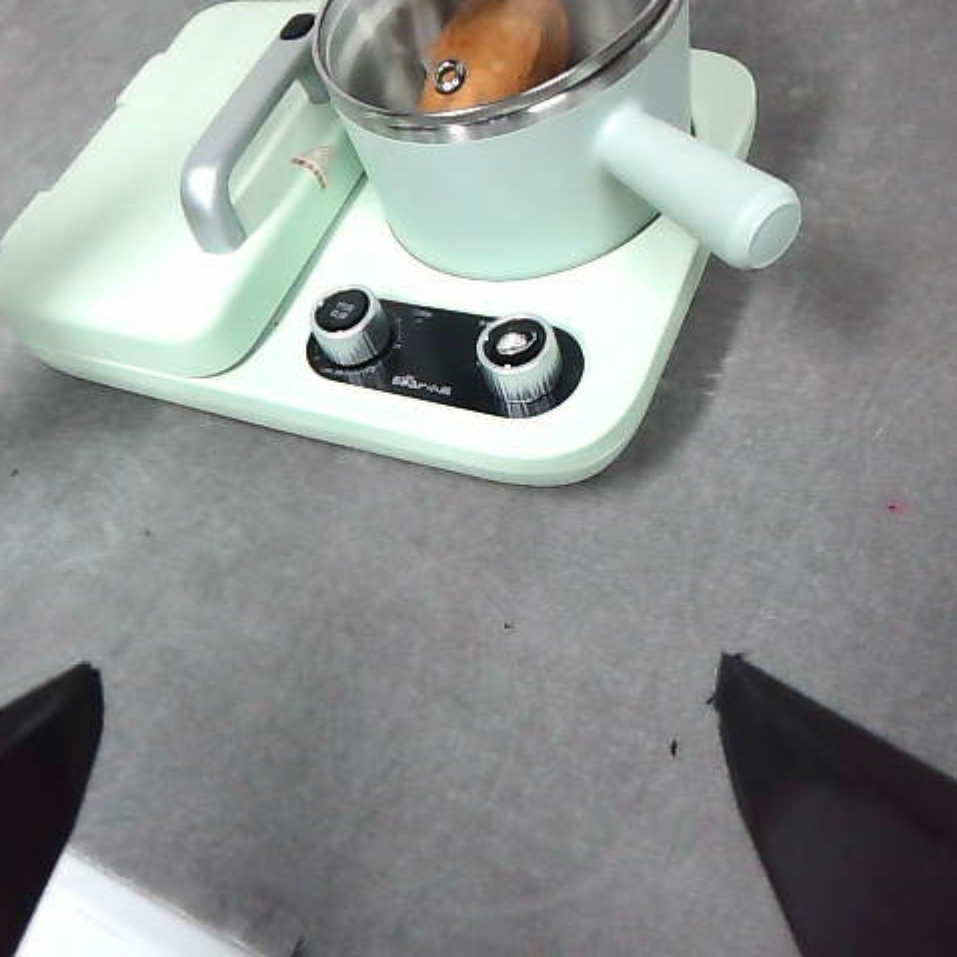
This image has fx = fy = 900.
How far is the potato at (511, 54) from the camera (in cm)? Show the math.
True size ≈ 6.2 cm
Endpoints: (427, 54), (567, 54)
Size in pixels = 567 - 427 = 140 px
Distance from the camera = focal length * true size / size in pixels = 900 * 6.2 / 140 = 39.9 cm
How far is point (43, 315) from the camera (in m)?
0.460
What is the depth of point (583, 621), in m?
0.379
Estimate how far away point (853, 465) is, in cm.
38.5
